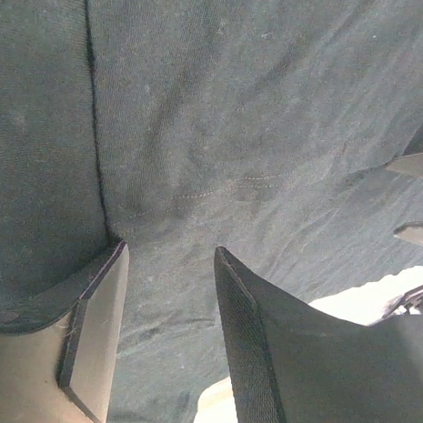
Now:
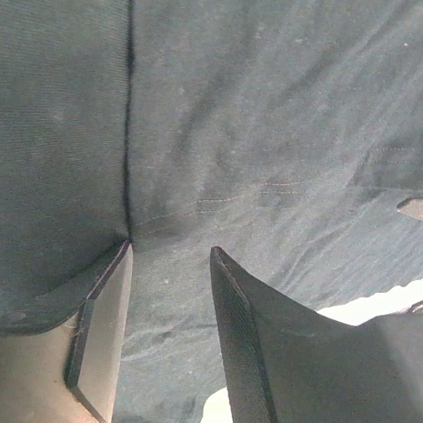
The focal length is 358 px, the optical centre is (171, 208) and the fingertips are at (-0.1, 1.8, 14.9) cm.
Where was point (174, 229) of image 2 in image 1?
[152, 227]
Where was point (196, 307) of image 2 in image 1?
[182, 302]
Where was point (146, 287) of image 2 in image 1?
[131, 286]
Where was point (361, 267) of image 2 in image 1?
[349, 258]
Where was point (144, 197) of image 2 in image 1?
[118, 196]
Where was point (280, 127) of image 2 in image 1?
[252, 122]
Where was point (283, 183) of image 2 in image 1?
[259, 177]
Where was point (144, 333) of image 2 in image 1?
[131, 330]
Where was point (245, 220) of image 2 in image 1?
[224, 215]
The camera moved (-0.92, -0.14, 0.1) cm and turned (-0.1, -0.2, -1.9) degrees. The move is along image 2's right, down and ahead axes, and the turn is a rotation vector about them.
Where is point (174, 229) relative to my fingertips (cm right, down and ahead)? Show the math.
Same point in image 1: (152, 227)
Lens distortion: small
Without the rotation = (152, 227) rotated by (0.1, 0.2, 1.9) degrees = (153, 226)
Parallax in x = 153 - 174 = -21 px
Pixels from centre = 153 - 171 = -18 px
Depth = (focal length * move right - pixels from centre * move ahead) / parallax = (358 * (-0.92) - (-18) * 0.1) / (-21) = (-329.36 - (-1.8)) / (-21) = -327.56 / (-21) = 15.6 cm
Right of the camera = (x - centre x) * depth / focal length = (174 - 171) * 15.6 / 358 = 0.1 cm
Down from the camera = (y - centre y) * depth / focal length = (229 - 208) * 15.6 / 358 = 0.9 cm
From the fingertips = (right, down, depth) - fingertips = (0.1, 0.9, 15.6) - (-0.1, 1.8, 14.9) = (0.2, -0.9, 0.7) cm
Would closing now pinch that exact spot? maybe
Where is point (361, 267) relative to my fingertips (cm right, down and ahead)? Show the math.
Same point in image 1: (349, 258)
Lens distortion: small, but there's too little parallax to triangulate reliably
Estimated depth ≈ 31.5 cm
Right of the camera ≈ 16.9 cm
Down from the camera ≈ 5.2 cm
From the fingertips = (right, down, depth) - fingertips = (16.9, 5.2, 31.5) - (-0.1, 1.8, 14.9) = (17.0, 3.4, 16.6) cm
Would closing now pinch that exact spot? no
